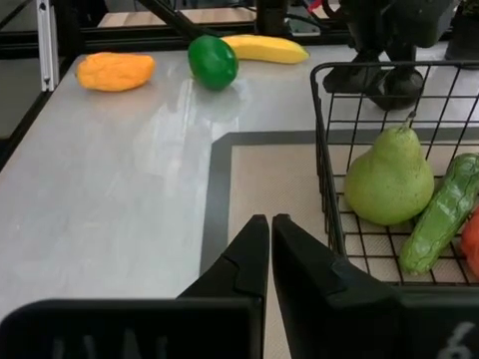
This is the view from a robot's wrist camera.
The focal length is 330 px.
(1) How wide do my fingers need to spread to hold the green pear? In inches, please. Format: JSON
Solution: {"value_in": 3.0}
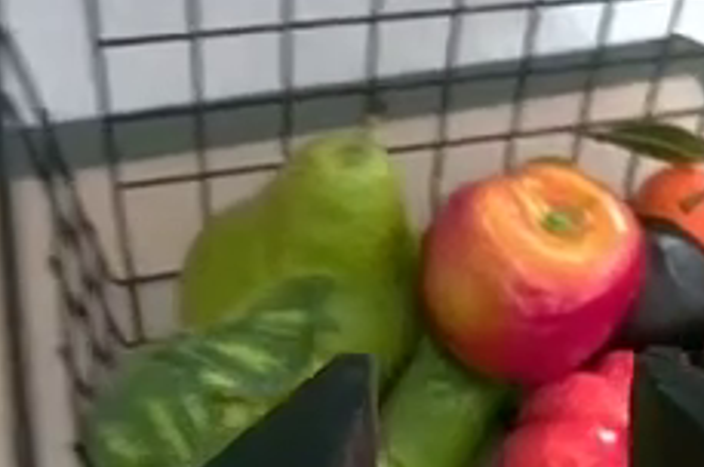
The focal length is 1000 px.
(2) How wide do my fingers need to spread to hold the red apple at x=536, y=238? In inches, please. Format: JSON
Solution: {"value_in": 2.3}
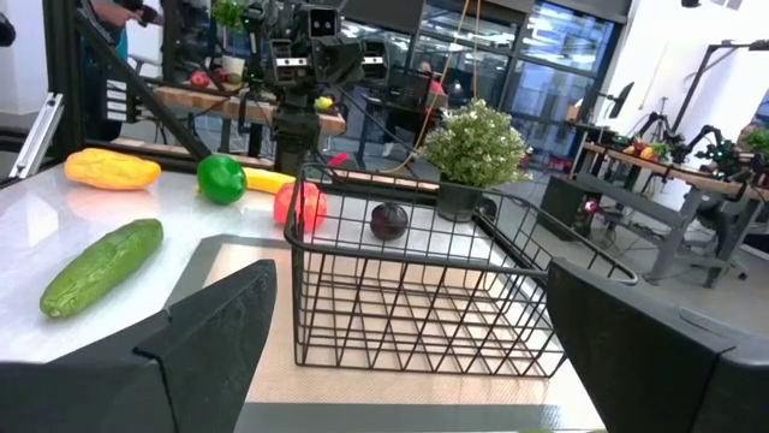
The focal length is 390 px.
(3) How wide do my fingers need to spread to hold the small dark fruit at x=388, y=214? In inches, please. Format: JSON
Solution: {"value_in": 2.2}
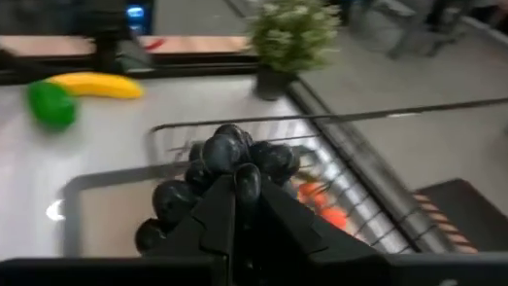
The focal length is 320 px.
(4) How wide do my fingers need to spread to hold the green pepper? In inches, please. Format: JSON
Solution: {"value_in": 3.0}
